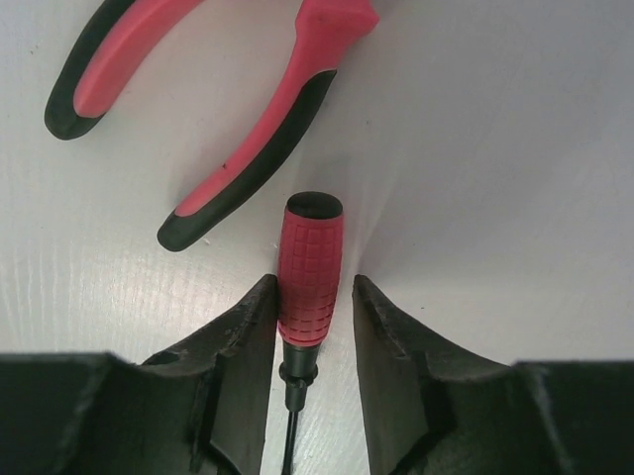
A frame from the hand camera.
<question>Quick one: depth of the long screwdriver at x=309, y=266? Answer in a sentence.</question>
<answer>From the lens, the long screwdriver at x=309, y=266 is about 129 millimetres away.</answer>
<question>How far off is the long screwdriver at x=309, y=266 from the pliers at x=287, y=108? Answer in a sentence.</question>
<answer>distance from the pliers at x=287, y=108 to the long screwdriver at x=309, y=266 is roughly 50 millimetres</answer>
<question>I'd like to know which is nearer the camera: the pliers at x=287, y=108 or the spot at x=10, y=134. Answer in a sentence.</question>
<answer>Comparing how far the pliers at x=287, y=108 and the spot at x=10, y=134 are from the camera, the nearer is the pliers at x=287, y=108.</answer>
